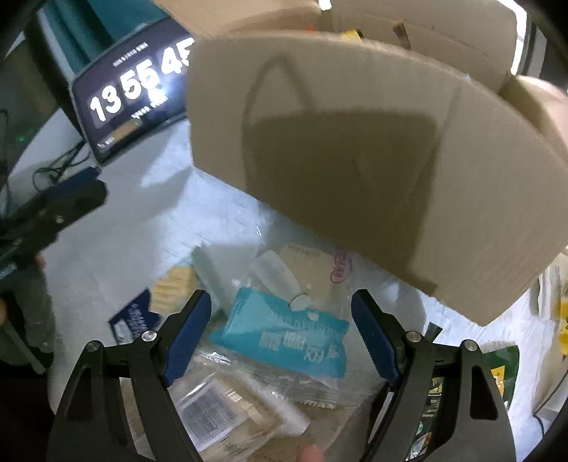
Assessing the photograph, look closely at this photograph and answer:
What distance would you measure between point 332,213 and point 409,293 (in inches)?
3.59

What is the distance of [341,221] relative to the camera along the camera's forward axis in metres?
0.11

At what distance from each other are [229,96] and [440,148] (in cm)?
10.4

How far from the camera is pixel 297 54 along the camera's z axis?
7.0 centimetres

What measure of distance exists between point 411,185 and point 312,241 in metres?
0.09

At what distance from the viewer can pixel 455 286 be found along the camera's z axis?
92mm

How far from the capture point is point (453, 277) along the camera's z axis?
0.09 meters

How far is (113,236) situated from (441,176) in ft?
0.90

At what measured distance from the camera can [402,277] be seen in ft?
0.36

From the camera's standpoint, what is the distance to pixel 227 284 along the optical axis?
0.510ft

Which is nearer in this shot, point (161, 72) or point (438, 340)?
point (438, 340)

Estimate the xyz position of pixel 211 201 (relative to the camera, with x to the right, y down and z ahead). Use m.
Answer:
(-0.064, -0.028, 0.191)

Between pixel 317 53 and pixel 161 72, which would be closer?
pixel 317 53

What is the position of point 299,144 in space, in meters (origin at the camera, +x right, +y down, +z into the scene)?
(0.008, -0.041, 0.097)

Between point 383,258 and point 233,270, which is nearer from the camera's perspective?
point 383,258

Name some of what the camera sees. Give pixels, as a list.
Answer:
- teal packet (284,338)

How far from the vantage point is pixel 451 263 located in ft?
0.28

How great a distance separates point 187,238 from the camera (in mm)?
176
